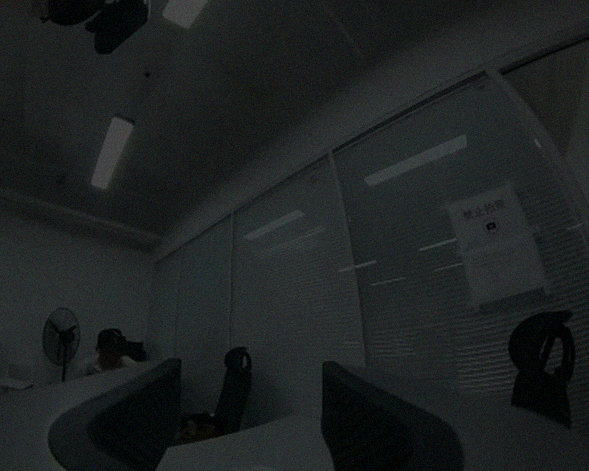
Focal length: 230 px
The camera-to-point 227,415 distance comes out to 1.2 m.
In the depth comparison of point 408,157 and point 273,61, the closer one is point 408,157.
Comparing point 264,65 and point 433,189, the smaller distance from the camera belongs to point 433,189.
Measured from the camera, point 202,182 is 3.0 m away.
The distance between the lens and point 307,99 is 2.0 m.
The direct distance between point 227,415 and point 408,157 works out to 1.8 m.
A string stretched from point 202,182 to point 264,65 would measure 1.6 m.
